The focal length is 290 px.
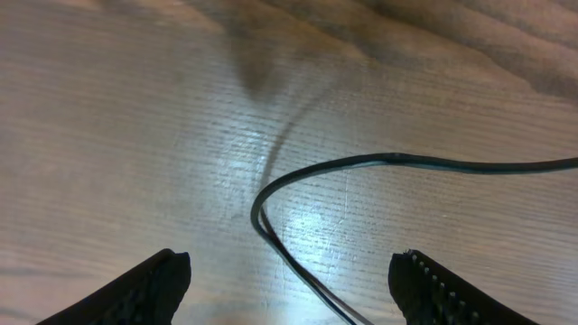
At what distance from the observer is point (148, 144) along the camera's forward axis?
0.17m

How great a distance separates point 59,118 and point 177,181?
7.4cm

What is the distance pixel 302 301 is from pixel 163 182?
134 mm

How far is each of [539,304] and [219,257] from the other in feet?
0.79

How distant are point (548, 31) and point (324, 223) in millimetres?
155

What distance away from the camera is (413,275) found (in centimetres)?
8.6

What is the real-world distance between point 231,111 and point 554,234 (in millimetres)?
222

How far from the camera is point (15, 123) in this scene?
0.17 metres

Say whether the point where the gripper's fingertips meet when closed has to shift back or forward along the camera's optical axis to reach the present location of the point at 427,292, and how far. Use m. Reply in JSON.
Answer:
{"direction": "back", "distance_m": 0.017}

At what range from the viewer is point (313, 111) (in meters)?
0.16

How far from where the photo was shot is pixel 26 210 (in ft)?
0.63

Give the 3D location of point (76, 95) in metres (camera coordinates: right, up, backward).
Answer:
(-0.118, 0.037, -0.159)

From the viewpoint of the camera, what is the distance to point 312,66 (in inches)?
5.93

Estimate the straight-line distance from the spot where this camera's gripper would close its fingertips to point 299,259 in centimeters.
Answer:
11.4

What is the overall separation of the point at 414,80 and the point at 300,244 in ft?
0.40

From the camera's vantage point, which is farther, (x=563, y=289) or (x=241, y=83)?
(x=563, y=289)

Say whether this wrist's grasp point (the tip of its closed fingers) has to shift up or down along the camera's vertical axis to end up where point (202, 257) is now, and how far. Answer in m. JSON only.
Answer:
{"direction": "down", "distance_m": 0.033}

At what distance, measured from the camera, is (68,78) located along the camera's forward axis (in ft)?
0.51

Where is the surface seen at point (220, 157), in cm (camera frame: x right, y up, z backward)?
(-4.1, 0.3, -17.3)

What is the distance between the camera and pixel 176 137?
168 millimetres

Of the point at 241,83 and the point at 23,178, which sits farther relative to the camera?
the point at 23,178

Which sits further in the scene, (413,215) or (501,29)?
(413,215)

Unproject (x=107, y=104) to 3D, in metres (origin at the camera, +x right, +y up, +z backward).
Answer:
(-0.101, 0.032, -0.161)

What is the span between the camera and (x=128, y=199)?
7.33 inches

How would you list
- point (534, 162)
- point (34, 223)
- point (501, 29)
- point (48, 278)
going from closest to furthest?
point (501, 29) → point (534, 162) → point (34, 223) → point (48, 278)

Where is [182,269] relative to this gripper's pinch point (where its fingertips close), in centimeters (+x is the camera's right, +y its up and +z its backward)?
(-3.7, -0.3, -0.7)

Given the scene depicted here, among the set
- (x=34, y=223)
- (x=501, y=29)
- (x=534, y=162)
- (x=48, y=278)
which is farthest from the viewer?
(x=48, y=278)
